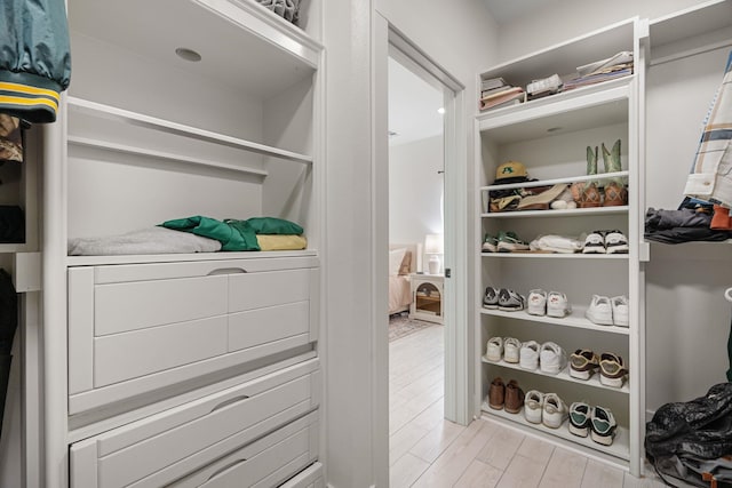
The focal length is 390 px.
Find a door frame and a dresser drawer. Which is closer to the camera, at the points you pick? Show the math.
Door frame: at (451, 231), depth ~ 203.1 cm
Dresser drawer: at (181, 321), depth ~ 113.1 cm
Compare the depths: 113.1 < 203.1
Answer: dresser drawer
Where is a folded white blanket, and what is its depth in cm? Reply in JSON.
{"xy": [143, 244], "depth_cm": 109.9}
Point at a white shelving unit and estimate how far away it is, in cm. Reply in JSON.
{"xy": [571, 276], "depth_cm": 204.9}
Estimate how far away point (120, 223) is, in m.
1.325
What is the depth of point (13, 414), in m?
0.990
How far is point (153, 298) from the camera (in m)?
1.086
